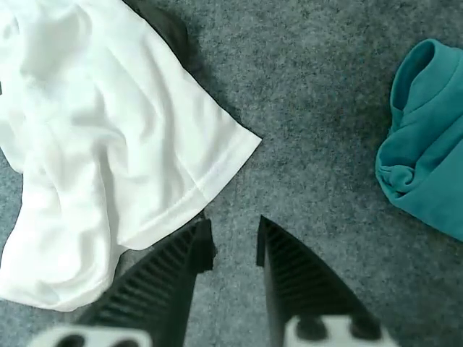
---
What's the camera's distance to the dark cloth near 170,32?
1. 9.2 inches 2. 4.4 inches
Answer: 1.
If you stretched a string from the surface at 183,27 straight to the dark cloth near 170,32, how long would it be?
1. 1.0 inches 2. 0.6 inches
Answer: 2.
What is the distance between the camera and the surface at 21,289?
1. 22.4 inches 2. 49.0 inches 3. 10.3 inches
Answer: 3.
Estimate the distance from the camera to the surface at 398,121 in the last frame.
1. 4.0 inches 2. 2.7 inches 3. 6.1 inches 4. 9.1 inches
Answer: 4.
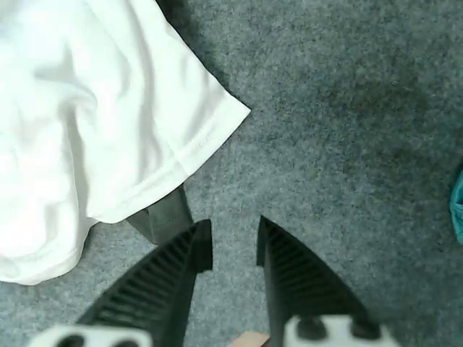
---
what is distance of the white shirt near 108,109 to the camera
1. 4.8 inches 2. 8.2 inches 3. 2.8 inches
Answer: 2.
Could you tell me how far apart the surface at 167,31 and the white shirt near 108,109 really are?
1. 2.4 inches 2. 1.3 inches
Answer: 1.
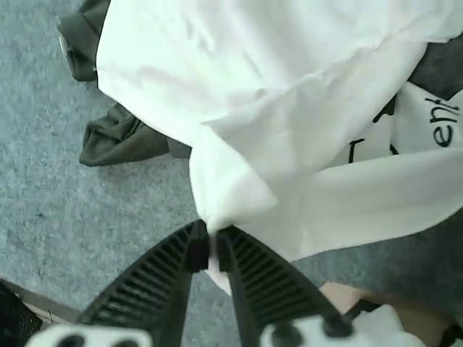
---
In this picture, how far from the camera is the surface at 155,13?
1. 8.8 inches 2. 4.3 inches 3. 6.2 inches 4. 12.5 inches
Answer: 1.
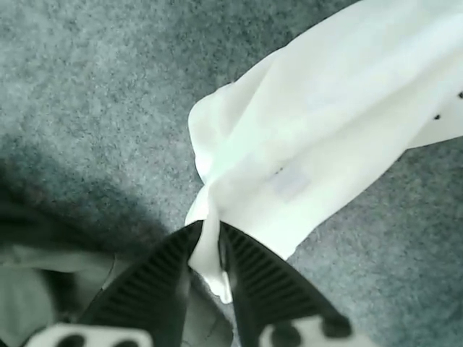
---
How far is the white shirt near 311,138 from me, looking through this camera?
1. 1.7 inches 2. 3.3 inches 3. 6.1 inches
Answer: 3.
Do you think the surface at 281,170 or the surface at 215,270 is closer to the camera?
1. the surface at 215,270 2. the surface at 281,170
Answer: 1.
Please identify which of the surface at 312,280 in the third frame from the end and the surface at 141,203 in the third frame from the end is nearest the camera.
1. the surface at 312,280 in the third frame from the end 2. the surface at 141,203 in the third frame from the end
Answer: 1.
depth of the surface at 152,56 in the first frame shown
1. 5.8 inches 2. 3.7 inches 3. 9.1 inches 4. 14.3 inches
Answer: 3.
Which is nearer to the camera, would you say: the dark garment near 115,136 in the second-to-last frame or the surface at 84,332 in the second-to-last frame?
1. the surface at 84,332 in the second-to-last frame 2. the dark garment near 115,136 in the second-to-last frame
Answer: 1.
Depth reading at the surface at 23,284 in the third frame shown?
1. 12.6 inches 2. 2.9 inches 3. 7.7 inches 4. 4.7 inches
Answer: 1.
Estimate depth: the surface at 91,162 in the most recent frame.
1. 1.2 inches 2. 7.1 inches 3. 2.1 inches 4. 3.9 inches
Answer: 2.
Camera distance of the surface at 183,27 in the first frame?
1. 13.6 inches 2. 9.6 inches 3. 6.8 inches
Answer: 2.
